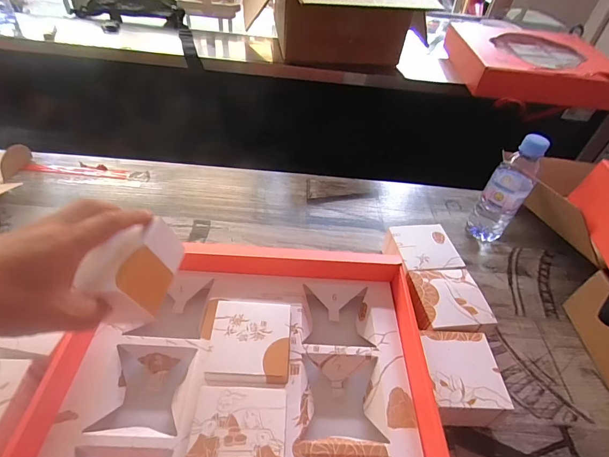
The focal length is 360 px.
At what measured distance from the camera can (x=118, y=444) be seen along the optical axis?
1.054 feet

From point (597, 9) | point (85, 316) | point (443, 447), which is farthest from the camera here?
point (597, 9)

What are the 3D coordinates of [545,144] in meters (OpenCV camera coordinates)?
(0.335, -0.117, 0.496)

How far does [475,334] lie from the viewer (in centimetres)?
41.7

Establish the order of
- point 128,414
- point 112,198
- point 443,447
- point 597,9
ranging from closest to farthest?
point 443,447, point 128,414, point 112,198, point 597,9

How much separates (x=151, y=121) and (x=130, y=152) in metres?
0.196

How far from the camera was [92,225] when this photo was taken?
29.0cm

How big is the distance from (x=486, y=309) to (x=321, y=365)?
21.7 centimetres

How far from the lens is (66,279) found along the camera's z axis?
27.2 centimetres

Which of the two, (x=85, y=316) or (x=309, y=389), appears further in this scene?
(x=309, y=389)

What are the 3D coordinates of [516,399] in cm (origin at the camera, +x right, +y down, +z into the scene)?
(25.1, 20.2, 42.1)

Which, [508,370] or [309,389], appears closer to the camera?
[309,389]

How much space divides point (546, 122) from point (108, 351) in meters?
1.201

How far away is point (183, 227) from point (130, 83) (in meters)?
1.418

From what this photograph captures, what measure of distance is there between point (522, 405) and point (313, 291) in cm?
27.8

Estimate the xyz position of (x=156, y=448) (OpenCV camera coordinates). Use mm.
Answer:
(-134, 199, 322)

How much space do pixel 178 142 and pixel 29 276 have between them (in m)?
1.674

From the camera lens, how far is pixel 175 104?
5.600 ft

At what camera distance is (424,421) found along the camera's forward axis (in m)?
0.344

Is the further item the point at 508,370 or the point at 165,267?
the point at 508,370

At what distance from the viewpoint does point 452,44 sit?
0.988 metres

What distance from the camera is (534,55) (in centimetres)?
91.5

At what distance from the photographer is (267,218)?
603mm
